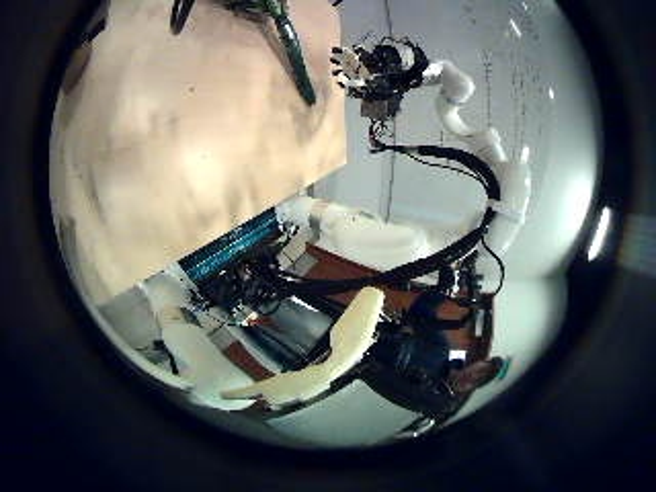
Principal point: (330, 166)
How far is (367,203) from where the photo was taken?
1.33 m

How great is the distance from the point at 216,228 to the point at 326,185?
127.8cm

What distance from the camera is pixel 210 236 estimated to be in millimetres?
263

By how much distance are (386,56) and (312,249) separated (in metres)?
1.99

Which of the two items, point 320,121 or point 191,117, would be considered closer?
point 191,117

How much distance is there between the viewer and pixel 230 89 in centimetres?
27.1

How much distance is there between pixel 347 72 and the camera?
32.0 cm

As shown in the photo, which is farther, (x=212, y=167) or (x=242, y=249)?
(x=242, y=249)

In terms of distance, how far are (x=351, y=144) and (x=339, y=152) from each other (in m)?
0.59

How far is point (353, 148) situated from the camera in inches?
50.45

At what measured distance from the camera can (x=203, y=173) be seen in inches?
9.86

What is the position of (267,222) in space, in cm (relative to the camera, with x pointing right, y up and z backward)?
(-19.8, -17.8, -45.4)

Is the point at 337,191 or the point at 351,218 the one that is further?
the point at 337,191

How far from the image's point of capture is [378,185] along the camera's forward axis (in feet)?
4.07

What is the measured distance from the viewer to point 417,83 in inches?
12.77

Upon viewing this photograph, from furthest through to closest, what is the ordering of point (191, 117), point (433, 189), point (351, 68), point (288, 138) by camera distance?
1. point (433, 189)
2. point (288, 138)
3. point (351, 68)
4. point (191, 117)

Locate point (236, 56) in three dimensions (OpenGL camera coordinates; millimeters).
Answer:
(-205, 241, -260)

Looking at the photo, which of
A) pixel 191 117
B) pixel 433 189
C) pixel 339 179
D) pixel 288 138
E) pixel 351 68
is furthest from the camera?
pixel 339 179

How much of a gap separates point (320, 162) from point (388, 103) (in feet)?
1.27

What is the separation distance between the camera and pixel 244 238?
385 mm

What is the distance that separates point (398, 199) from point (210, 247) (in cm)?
121.6

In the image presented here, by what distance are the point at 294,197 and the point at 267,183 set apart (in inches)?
4.89

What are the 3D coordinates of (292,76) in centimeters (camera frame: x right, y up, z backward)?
(-11.2, 26.2, -41.0)
